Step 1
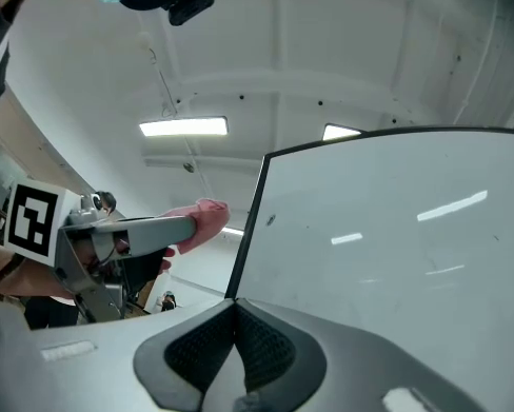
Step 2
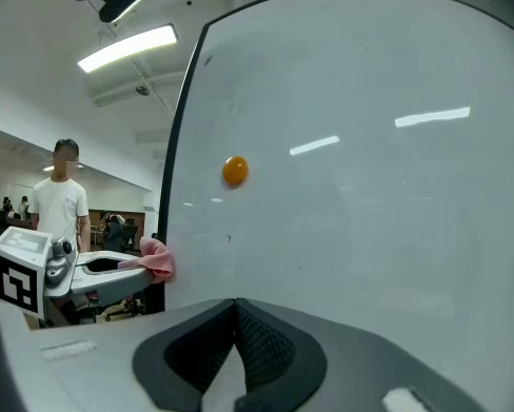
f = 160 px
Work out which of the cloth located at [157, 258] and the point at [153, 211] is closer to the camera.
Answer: The cloth located at [157, 258]
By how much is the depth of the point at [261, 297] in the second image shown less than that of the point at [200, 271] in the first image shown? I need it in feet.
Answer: 14.0 ft
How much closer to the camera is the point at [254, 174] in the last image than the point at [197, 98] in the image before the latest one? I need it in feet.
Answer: 6.2 ft
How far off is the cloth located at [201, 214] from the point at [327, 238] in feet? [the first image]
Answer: 0.6 ft
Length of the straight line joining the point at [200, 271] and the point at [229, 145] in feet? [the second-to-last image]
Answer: 12.3 ft
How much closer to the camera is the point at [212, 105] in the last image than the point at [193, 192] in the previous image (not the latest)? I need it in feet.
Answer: 11.7 ft
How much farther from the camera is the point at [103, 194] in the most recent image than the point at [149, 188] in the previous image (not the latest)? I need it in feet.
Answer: 2.1 ft
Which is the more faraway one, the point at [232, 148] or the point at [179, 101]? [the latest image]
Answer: The point at [179, 101]
